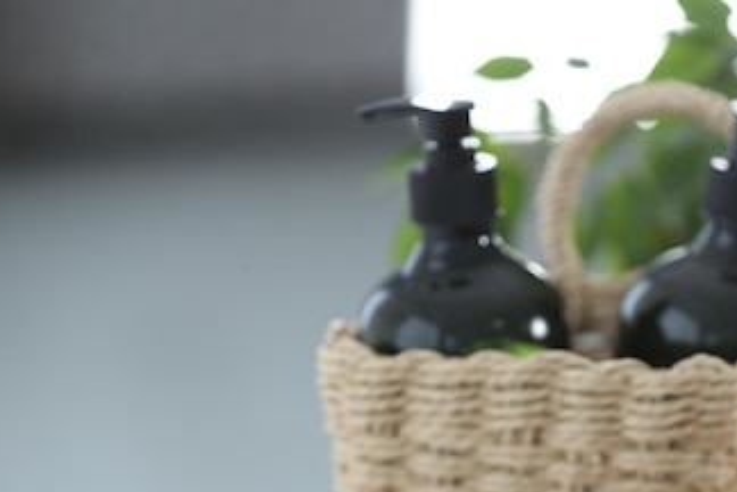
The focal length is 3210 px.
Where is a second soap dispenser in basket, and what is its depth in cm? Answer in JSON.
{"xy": [729, 256], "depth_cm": 118.2}
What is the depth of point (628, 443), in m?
1.161
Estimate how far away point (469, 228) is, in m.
1.183
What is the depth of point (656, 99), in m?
1.225
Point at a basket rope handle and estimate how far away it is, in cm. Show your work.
Pixel: (572, 178)
Opposite edges: (547, 265), (731, 103)
Apparent span = sqrt((731 - 547)^2 + (265 - 103)^2) = 245 px
Actual span ≈ 9.7 cm
Distance = focal length * actual span / apparent span = 3210 * 9.7 / 245 = 127.1 cm
